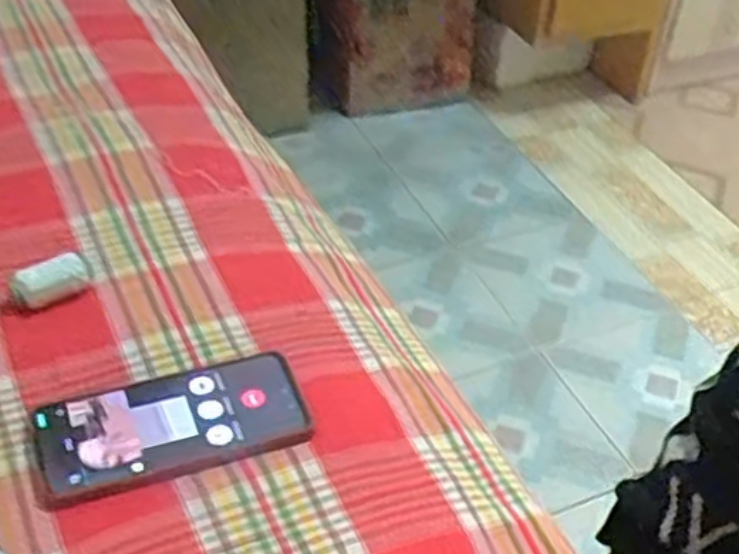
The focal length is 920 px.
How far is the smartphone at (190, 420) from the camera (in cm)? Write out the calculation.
Opposite edges: (35, 460), (300, 391)
Real size parallel to the image plane ≈ 17.1 cm
Size in the image = √((300 − 35)² + (460 − 391)²) = 274 px
Distance = focal length × real size ÷ size in the image = 920 × 17.1 ÷ 274 = 57.4 cm
